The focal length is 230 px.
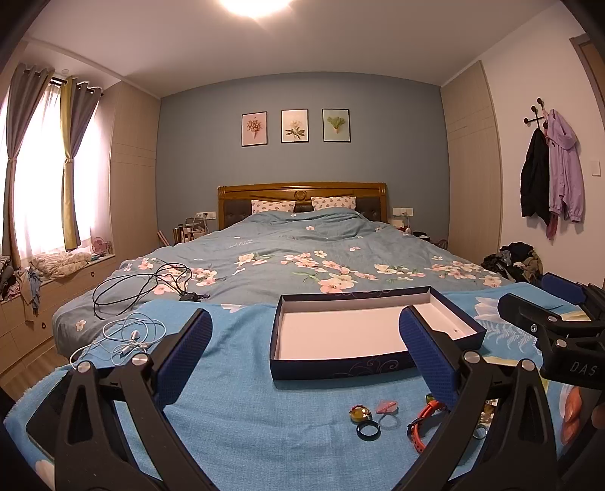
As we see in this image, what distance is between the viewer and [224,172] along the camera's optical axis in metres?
2.401

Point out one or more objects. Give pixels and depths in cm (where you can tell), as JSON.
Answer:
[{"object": "gold ring", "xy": [359, 413]}, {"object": "pink hair clip", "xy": [385, 407], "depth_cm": 18.2}, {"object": "wooden headboard", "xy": [303, 196], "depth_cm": 233.4}, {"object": "orange wristband", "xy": [425, 419], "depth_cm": 15.2}, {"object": "black ring", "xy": [367, 430]}]

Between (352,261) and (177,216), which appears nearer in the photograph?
(352,261)

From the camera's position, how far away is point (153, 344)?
270 mm

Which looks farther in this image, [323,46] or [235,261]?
[323,46]

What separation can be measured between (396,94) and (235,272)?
262.0 cm

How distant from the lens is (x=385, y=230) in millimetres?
1841

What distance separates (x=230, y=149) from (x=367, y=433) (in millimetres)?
2666

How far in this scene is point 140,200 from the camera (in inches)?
85.64

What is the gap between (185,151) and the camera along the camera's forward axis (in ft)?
7.748

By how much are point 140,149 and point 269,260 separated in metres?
2.422

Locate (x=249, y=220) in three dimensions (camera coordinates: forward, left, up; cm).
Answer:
(207.6, 50.4, 20.8)

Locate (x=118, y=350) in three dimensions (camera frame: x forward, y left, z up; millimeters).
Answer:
(232, 274, -157)

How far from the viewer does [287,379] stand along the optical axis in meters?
0.236

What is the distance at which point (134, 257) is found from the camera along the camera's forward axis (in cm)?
208.3

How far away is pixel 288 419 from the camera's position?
0.177 meters

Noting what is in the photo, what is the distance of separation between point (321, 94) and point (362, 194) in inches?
48.36

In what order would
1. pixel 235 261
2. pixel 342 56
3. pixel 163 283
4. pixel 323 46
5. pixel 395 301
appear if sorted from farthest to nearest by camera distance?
pixel 342 56 → pixel 323 46 → pixel 235 261 → pixel 163 283 → pixel 395 301
